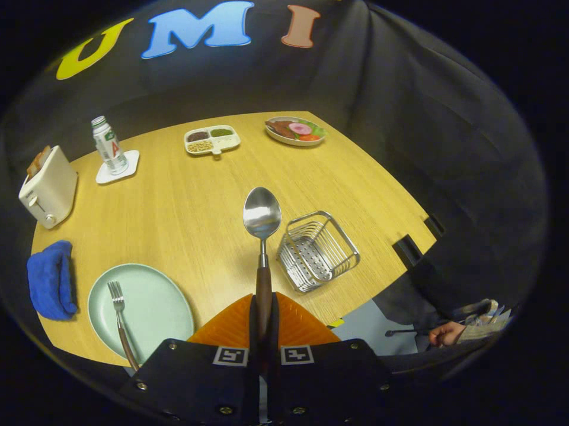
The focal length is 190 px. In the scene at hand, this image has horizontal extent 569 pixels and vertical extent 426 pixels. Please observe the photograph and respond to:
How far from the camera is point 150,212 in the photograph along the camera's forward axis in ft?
1.03

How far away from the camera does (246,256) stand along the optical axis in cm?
29.2

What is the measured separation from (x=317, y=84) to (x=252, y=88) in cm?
31.6

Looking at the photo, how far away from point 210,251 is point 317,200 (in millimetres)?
239

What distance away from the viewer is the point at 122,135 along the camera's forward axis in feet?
1.49

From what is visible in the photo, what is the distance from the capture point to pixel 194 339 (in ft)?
0.22

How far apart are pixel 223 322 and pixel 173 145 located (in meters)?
0.57

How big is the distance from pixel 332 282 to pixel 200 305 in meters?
0.20

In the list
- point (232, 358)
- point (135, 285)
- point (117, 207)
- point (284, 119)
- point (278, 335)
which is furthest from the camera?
point (284, 119)

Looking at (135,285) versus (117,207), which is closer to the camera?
(135,285)

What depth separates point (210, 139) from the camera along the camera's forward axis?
1.615ft

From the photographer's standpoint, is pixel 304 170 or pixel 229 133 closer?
pixel 304 170

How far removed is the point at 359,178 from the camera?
48.4cm

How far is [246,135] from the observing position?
0.56 m

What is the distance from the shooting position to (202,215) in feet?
1.09

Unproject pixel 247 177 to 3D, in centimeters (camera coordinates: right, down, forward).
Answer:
(-8.2, -9.3, 42.4)

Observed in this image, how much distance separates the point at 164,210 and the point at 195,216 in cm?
7.1

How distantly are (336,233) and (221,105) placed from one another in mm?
660

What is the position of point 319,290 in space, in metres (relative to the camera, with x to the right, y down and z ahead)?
(0.054, 0.132, 0.268)

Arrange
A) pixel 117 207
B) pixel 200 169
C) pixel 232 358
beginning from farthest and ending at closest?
pixel 200 169, pixel 117 207, pixel 232 358

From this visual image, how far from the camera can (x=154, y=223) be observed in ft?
0.98

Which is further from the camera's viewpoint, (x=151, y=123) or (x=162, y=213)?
(x=151, y=123)

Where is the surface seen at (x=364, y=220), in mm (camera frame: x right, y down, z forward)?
(166, 16, 381)
